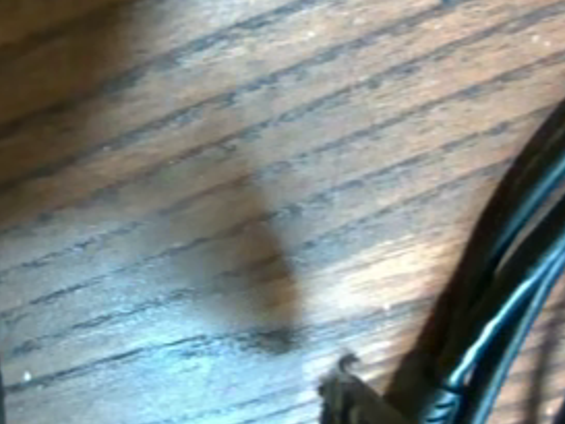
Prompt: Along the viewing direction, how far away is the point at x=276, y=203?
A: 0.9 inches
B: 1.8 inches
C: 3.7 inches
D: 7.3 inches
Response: C: 3.7 inches

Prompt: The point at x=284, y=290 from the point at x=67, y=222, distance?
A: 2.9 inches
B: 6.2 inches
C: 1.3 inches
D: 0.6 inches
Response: C: 1.3 inches

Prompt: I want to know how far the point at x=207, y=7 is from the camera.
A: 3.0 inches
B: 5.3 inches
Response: A: 3.0 inches

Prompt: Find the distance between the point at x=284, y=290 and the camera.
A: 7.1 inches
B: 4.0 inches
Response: B: 4.0 inches

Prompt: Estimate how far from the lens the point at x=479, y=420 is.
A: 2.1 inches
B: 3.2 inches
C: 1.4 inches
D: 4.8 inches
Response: D: 4.8 inches

